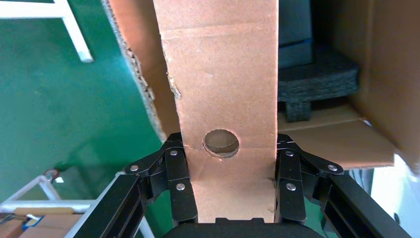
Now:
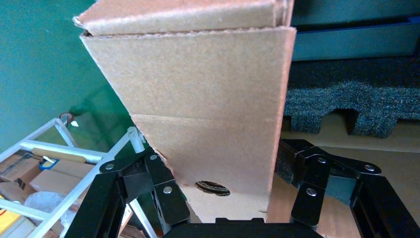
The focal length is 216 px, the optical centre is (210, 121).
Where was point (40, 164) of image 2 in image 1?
[23, 224]
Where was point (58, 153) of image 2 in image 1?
[44, 209]
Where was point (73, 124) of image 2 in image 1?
[58, 180]
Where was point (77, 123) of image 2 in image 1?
[62, 179]
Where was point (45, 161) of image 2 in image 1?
[29, 220]
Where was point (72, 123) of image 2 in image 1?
[57, 179]
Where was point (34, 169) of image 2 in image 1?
[17, 230]
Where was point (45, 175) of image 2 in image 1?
[29, 233]
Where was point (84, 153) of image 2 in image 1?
[72, 204]
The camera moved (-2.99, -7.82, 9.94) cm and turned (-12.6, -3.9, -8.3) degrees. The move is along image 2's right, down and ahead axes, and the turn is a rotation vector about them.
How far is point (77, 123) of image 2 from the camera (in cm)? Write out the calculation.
Same point in image 1: (62, 179)
Lens distortion: small
With the camera's turn undone = (62, 179) rotated by (12.6, 3.9, 8.3) degrees = (83, 110)
Parallax in y = 110 - 123 = -13 px
Pixels from centre = 110 - 121 = -11 px
Depth = (focal length × move down - pixels from centre × move ahead) / parallax = (216 × (-7.82) - (-11) × 9.94) / (-13) = (-1689.12 - (-109.34)) / (-13) = -1579.78 / (-13) = 121.5 cm
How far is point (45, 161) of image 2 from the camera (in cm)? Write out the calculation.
Same point in image 1: (29, 220)
Lens distortion: small
With the camera's turn undone = (29, 220) rotated by (12.6, 3.9, 8.3) degrees = (54, 141)
Parallax in y = 141 - 161 = -20 px
Pixels from centre = 141 - 121 = 20 px
Depth = (focal length × move down - pixels from centre × move ahead) / parallax = (216 × (-7.82) - 20 × 9.94) / (-20) = (-1689.12 - 198.8) / (-20) = -1887.92 / (-20) = 94.4 cm
